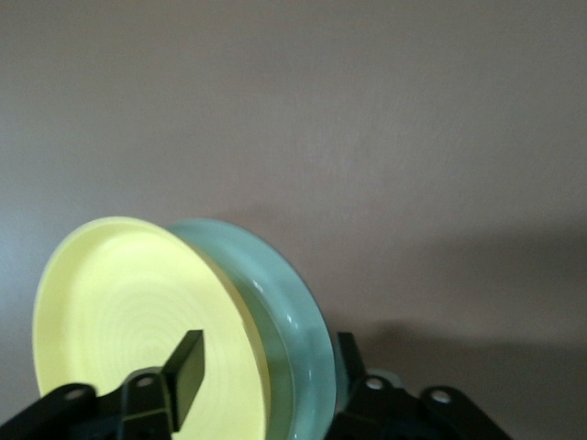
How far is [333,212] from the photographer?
7.91 inches

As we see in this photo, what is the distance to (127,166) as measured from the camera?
26.8cm

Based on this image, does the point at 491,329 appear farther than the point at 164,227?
No

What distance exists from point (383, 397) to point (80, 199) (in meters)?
0.286

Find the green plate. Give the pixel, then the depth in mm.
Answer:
[285, 321], 202 mm

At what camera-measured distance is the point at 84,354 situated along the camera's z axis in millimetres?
254

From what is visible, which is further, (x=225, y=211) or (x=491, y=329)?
(x=225, y=211)

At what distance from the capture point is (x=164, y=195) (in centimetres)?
25.4

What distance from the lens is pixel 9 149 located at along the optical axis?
33.3 centimetres

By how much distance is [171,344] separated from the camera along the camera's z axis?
0.742 ft

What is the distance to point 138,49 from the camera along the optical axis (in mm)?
258

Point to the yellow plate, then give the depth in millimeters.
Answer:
[138, 321], 237 millimeters

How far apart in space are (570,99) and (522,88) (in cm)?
1.9

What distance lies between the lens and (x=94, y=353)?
0.831 ft

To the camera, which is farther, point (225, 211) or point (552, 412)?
point (225, 211)

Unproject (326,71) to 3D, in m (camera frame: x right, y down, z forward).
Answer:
(0.017, -0.085, 0.200)

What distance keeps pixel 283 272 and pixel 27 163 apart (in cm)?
27.5

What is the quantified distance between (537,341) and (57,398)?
7.52 inches

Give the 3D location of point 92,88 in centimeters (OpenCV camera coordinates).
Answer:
(-16.3, -10.6, 28.1)
